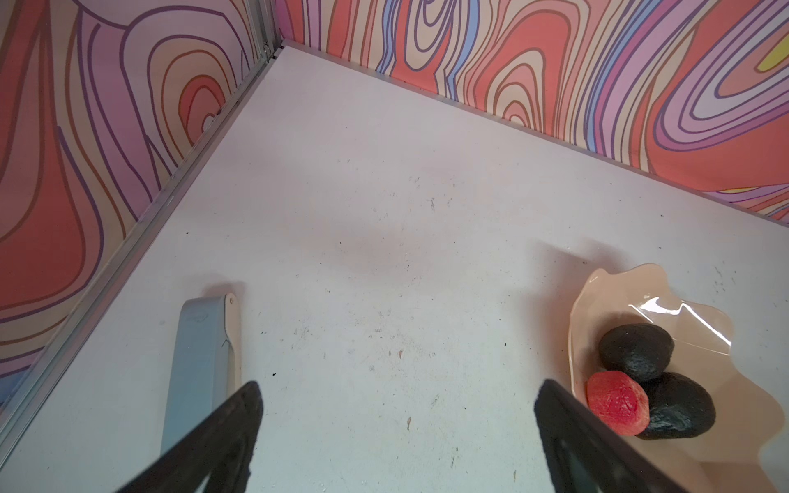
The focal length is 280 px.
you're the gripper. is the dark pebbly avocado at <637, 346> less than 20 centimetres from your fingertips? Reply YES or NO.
NO.
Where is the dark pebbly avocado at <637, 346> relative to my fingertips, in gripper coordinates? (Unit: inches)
11 right; 6 down; 7 forward
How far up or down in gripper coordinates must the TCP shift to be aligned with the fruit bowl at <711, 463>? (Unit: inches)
10 down
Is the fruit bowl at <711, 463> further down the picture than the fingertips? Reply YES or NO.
YES.
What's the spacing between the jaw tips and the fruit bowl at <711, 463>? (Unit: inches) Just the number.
18
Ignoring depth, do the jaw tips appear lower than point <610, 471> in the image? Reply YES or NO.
NO.
